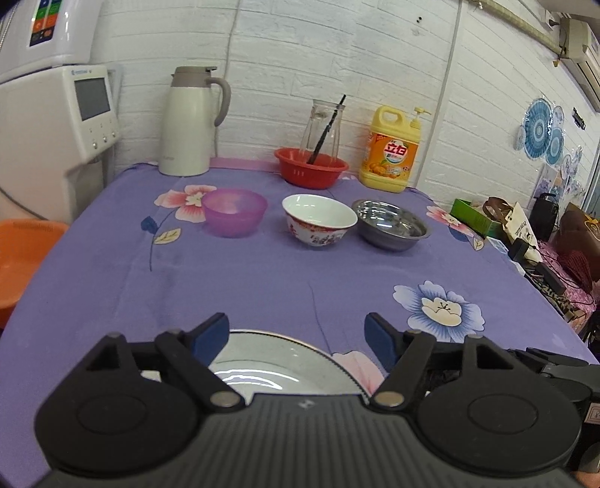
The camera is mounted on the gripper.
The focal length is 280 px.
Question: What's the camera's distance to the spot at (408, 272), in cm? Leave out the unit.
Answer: 41.0

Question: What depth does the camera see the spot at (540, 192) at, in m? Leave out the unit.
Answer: 1.123

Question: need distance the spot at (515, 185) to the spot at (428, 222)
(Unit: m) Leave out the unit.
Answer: 0.870

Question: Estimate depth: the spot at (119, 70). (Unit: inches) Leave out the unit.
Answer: 18.9

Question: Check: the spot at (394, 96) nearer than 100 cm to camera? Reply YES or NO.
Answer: YES

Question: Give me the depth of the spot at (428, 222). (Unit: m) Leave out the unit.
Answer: 0.613

